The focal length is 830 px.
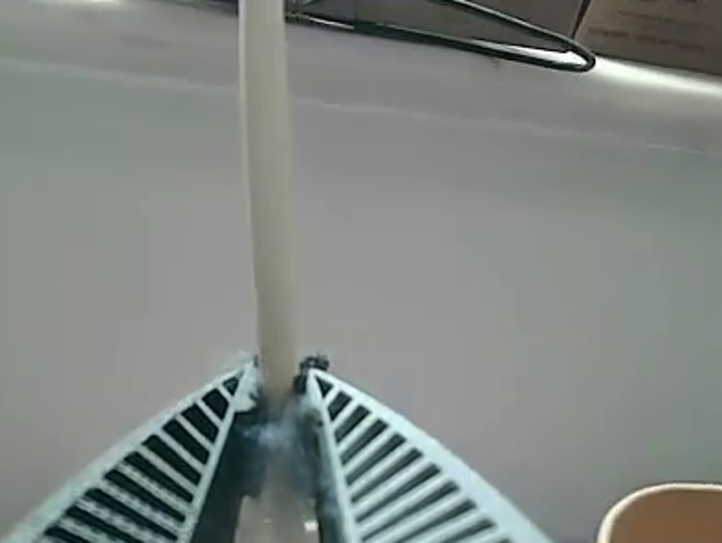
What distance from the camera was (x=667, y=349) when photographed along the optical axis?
46.0cm

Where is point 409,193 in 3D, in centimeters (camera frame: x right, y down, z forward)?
(2.2, -3.5, 37.1)

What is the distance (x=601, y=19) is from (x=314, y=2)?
187 millimetres

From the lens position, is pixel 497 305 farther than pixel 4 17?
Yes

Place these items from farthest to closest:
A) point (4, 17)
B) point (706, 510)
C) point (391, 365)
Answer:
point (391, 365) → point (4, 17) → point (706, 510)

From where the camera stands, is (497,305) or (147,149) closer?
(147,149)

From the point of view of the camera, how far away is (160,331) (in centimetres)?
36.4

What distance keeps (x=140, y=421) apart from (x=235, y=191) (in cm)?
11.9

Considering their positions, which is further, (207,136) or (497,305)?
(497,305)

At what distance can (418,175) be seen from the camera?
14.50 inches

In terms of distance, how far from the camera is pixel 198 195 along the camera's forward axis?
0.342m

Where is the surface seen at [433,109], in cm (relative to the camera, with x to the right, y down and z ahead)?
(2.9, -6.6, 33.7)

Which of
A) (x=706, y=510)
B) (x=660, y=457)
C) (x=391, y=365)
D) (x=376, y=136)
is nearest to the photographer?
(x=706, y=510)

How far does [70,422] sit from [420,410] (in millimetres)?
172

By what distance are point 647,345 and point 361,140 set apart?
0.205m

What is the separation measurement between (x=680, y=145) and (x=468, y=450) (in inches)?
7.27

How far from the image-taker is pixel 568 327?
0.433m

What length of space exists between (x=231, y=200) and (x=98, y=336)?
0.084 meters

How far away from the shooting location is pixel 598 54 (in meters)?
0.433

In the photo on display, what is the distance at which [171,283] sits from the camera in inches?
14.00

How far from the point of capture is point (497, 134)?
14.10 inches

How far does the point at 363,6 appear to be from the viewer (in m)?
0.311

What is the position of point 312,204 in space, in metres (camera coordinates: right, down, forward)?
(-0.021, -0.029, 0.360)
